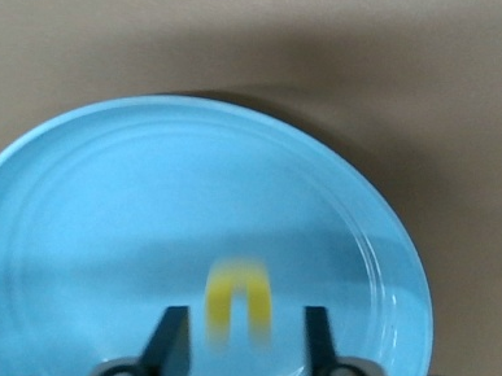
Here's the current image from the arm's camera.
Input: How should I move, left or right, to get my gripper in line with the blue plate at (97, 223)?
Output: left
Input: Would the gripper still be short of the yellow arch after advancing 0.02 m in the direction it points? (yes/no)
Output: Yes.
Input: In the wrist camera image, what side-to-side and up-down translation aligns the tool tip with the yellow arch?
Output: It needs 0.008 m to the left and 0.002 m up.
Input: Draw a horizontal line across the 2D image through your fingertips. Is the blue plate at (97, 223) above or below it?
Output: The blue plate at (97, 223) appears above the fingertips in the 2D image.
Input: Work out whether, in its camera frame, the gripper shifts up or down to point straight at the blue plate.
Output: It has to go up to point at the blue plate.
